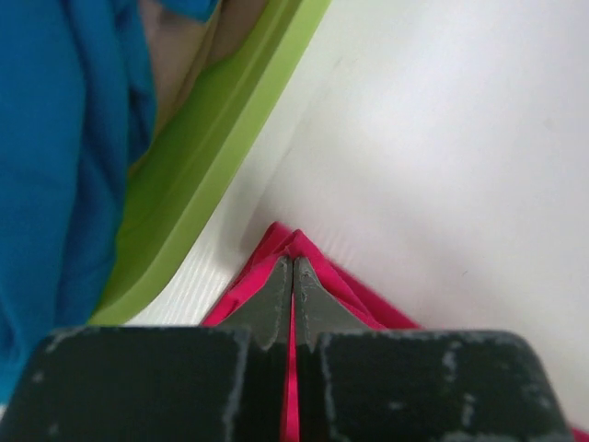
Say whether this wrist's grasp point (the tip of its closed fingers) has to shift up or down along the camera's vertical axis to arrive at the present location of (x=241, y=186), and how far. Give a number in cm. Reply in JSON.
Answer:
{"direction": "up", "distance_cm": 3.8}

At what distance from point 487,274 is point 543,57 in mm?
145

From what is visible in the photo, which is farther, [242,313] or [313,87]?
[313,87]

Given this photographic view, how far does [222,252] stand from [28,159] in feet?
0.358

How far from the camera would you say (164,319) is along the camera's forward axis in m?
0.203

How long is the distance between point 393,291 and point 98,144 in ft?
0.608

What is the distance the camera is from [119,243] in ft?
0.504

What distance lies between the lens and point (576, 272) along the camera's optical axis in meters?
0.267

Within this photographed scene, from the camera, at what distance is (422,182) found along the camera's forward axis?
0.224 metres

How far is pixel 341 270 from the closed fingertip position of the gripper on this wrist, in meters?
0.078

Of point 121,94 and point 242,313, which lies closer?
point 242,313

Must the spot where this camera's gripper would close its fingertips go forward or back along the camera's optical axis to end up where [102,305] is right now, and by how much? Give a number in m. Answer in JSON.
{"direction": "back", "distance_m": 0.031}

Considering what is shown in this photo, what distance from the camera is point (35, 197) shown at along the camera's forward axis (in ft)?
0.353

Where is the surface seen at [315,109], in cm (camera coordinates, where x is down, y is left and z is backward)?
(-6.4, -1.0, -20.0)

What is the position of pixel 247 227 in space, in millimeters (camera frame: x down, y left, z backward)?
(2, 29, -204)

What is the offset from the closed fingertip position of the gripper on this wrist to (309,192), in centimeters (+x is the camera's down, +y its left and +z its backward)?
(-3.6, -0.9, -5.9)

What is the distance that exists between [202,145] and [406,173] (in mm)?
123

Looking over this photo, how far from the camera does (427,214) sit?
0.751ft

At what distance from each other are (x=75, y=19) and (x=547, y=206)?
0.938 ft

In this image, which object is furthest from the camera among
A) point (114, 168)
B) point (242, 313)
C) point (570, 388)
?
point (570, 388)

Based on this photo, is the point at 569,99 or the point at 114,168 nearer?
the point at 114,168

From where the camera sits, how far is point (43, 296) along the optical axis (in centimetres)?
10.3

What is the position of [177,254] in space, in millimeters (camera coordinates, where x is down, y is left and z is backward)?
(10, 40, -120)

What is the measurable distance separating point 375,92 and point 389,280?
0.380ft

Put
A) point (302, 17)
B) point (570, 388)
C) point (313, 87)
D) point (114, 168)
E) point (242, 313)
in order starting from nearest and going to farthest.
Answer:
point (242, 313) → point (302, 17) → point (114, 168) → point (313, 87) → point (570, 388)

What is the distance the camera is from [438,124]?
219 mm

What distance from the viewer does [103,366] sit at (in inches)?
1.28
